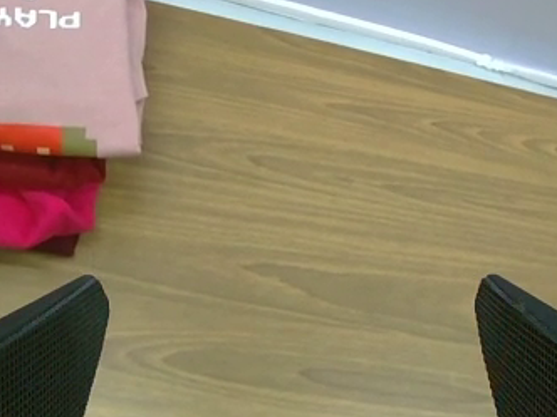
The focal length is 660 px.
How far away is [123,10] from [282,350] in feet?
0.844

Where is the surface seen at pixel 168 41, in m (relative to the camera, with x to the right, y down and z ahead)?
(-0.093, -0.144, 0.568)

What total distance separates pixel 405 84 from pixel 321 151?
11.8 centimetres

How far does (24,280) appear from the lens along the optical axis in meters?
0.453

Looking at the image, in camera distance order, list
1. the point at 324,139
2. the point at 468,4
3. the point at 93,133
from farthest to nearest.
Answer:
the point at 468,4 > the point at 324,139 > the point at 93,133

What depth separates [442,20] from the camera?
0.619 metres

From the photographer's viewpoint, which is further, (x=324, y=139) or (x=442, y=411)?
(x=324, y=139)

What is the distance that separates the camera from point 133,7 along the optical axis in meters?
0.462

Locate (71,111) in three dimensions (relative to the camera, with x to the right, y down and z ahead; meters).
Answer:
(-0.124, -0.059, 0.402)

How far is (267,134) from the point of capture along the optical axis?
1.792 ft

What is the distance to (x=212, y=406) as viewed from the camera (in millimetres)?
442

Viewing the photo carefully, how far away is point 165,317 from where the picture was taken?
0.462 meters

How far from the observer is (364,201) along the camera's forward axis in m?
0.538

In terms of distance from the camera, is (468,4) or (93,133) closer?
(93,133)

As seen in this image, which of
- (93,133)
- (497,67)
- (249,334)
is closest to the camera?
(93,133)

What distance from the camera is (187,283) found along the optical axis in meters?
0.476

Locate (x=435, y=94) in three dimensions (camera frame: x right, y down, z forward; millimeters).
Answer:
(147, -106, 606)

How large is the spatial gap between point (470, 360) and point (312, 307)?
0.423 feet

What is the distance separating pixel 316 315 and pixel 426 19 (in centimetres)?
31.4

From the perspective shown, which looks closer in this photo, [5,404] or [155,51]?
[5,404]

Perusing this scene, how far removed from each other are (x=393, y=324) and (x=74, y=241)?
240 millimetres

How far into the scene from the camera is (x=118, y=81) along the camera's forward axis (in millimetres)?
418

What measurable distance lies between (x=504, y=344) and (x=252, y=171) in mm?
409
